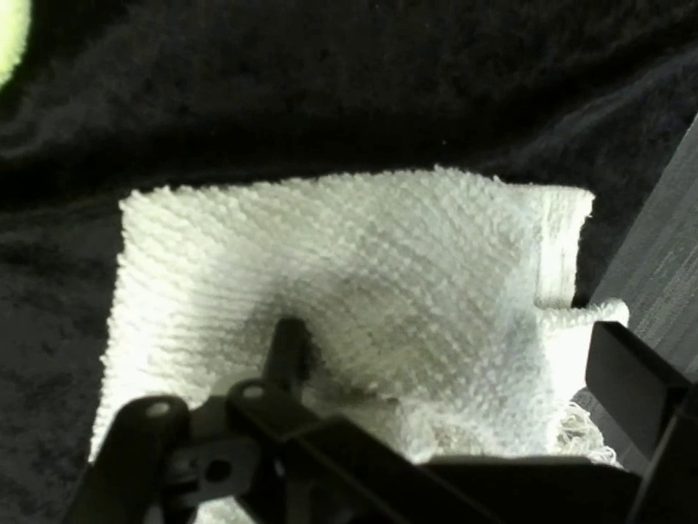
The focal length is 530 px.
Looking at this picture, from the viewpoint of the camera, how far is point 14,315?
6.66 inches

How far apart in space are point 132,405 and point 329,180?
3.22 inches

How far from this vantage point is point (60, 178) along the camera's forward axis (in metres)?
0.154

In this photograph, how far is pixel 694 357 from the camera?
4.776 feet

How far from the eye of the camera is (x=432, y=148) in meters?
0.171

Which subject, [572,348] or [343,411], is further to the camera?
[572,348]

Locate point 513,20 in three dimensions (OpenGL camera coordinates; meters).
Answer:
(0.049, 0.071, -0.159)

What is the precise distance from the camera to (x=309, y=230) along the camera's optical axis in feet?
0.502

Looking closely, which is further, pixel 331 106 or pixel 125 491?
pixel 331 106

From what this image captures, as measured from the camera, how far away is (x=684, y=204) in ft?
4.017

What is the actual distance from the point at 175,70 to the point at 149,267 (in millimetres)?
56

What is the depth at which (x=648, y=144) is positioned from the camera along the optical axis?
18.5 centimetres

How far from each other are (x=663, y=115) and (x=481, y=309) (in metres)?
0.094

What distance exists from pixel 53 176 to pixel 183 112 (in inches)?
1.64

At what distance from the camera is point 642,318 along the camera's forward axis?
1.348 metres

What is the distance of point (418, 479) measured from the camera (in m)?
0.081

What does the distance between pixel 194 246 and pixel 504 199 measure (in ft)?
0.309

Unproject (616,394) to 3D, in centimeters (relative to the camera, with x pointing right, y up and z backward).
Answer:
(7.2, -3.6, -14.4)

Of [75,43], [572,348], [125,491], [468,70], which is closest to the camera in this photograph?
[125,491]

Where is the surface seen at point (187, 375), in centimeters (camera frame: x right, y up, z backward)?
(-4.8, -3.4, -15.7)

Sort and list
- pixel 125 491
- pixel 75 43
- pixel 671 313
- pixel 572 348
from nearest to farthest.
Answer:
pixel 125 491, pixel 75 43, pixel 572 348, pixel 671 313

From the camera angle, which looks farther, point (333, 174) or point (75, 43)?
point (333, 174)

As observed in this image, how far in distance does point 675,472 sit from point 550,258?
10.7cm
